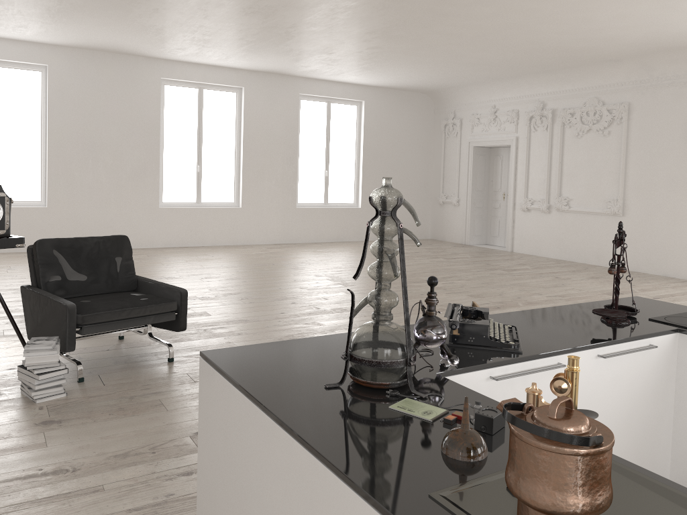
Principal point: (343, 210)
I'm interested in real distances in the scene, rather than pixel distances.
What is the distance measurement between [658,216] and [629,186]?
787 millimetres

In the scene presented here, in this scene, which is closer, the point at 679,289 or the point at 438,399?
the point at 438,399

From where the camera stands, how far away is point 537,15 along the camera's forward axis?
26.4ft

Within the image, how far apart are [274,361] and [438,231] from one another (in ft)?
45.2

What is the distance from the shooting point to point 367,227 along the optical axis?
185 cm

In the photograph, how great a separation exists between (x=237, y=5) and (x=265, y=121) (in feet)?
17.3

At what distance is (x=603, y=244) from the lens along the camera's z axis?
11425mm

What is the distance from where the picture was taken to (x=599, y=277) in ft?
33.0

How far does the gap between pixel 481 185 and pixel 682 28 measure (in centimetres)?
668

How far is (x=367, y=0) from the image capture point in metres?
7.58

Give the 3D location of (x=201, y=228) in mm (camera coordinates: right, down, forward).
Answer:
(-3015, 388, 12600)

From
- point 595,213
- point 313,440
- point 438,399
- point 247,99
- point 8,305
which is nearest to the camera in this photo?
point 313,440

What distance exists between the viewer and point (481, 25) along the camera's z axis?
8.64 m

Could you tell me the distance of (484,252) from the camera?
1310cm

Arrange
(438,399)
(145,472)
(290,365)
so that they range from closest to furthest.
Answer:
1. (438,399)
2. (290,365)
3. (145,472)

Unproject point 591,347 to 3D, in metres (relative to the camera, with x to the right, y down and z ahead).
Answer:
(1.01, 0.56, 2.42)

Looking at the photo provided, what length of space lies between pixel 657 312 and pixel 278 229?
10.9 metres

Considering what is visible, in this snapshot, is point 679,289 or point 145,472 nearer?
point 145,472

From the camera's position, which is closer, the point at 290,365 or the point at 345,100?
the point at 290,365

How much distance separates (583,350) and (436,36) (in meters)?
7.72

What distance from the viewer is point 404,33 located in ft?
30.2

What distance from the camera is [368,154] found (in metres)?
14.7

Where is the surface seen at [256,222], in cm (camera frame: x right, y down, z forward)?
(-194, 27, 1324)
